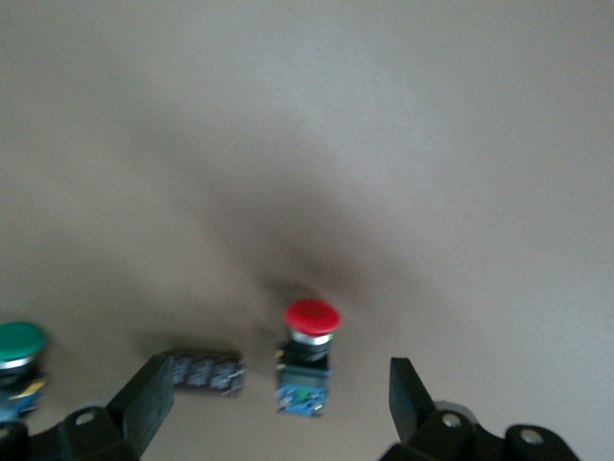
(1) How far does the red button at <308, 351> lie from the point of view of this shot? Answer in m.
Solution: about 0.259 meters
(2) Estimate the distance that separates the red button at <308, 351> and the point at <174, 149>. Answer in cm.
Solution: about 16.9 centimeters
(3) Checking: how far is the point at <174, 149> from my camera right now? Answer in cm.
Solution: about 25.7 centimeters
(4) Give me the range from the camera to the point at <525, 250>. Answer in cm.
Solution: about 26.6 centimeters
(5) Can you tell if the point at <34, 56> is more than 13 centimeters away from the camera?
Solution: yes
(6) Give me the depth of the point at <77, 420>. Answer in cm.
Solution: about 10.6 centimeters
